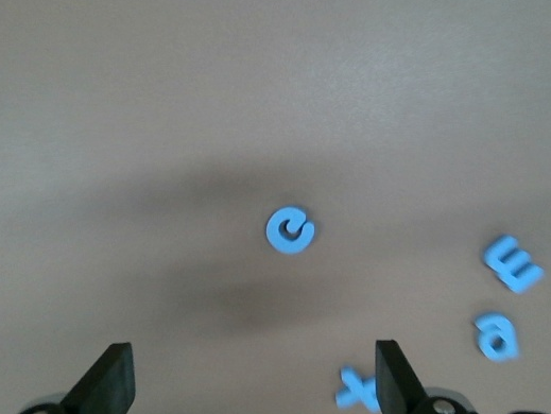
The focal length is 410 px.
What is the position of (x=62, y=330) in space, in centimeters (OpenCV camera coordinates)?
(-17.0, 9.8, 33.0)

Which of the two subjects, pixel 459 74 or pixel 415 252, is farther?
pixel 415 252

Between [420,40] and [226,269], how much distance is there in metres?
0.211

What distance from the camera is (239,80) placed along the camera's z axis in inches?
11.15

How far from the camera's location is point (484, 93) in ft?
0.901

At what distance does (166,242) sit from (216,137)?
0.087 meters

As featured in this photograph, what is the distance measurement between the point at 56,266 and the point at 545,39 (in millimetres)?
386

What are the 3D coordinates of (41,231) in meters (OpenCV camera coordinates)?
(-0.178, 0.019, 0.314)

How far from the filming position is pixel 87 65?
288 mm

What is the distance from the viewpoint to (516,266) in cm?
28.5

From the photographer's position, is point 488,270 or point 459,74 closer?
point 459,74

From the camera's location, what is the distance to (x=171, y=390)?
333 mm

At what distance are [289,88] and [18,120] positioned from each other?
198 mm

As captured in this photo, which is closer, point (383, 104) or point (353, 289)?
point (383, 104)

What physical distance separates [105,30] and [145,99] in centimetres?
5.4

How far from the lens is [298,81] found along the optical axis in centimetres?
28.1

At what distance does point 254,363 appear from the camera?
0.324 m

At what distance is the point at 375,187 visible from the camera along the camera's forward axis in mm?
294

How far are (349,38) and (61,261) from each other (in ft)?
0.883

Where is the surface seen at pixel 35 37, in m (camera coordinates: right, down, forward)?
(-0.169, -0.119, 0.287)

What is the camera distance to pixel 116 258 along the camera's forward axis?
31.4 cm
